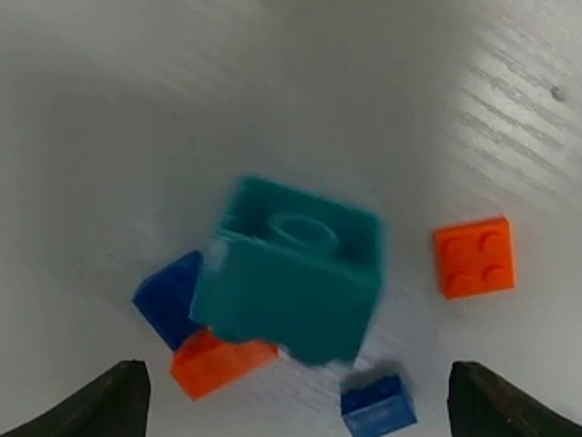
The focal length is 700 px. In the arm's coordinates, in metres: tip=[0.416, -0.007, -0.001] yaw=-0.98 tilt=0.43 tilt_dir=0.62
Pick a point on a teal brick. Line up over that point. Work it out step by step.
Teal brick: at (290, 278)
Where the gripper would land: (297, 350)
Offset right in the image: about 0.000 m
Offset up in the image: about 0.030 m
Image right, in the arm's axes = (cos(yaw), sin(yaw)) = (cos(-0.98), sin(-0.98)) = (0.557, -0.830)
Image up, in the arm's axes = (-sin(yaw), cos(yaw)) = (0.830, 0.557)
Move = offset right * image right + offset up * image up = 0.000 * (0.557, -0.830) + 0.030 * (0.830, 0.557) = (0.025, 0.017) m
Target = tip + move = (0.416, -0.007) + (0.025, 0.017) = (0.441, 0.010) m
Distance to move = sqrt(0.025^2 + 0.017^2) = 0.030 m
Lined up already (within 0.02 m)? 0.030 >= 0.02, so no
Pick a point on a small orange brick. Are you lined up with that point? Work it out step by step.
Small orange brick: at (471, 251)
Where the gripper would land: (297, 350)
Offset right in the image: about 0.038 m
Offset up in the image: about 0.024 m
Image right, in the arm's axes = (cos(yaw), sin(yaw)) = (cos(-0.98), sin(-0.98)) = (0.557, -0.830)
Image up, in the arm's axes = (-sin(yaw), cos(yaw)) = (0.830, 0.557)
Move = offset right * image right + offset up * image up = 0.038 * (0.557, -0.830) + 0.024 * (0.830, 0.557) = (0.041, -0.018) m
Target = tip + move = (0.416, -0.007) + (0.041, -0.018) = (0.457, -0.025) m
Distance to move = sqrt(0.041^2 + (-0.018)^2) = 0.045 m
Lined up (within 0.02 m)? 0.045 >= 0.02, so no
